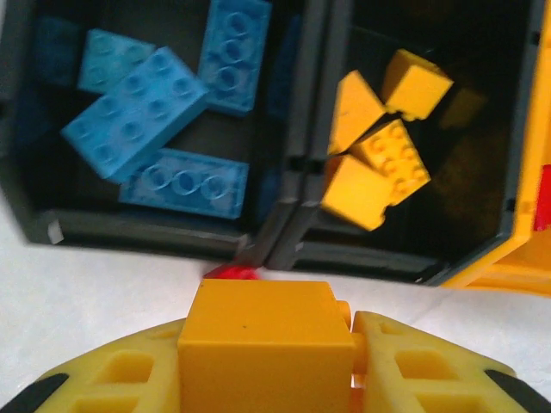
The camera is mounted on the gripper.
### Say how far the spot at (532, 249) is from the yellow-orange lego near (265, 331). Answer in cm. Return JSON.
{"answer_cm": 29.4}

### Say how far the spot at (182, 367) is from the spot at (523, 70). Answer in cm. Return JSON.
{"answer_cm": 21.2}

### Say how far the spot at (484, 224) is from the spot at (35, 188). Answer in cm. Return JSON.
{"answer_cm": 22.3}

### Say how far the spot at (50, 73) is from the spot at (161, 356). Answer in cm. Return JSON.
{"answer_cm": 13.7}

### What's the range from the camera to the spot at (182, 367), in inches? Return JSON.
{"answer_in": 2.6}

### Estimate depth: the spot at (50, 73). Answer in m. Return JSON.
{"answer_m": 0.144}

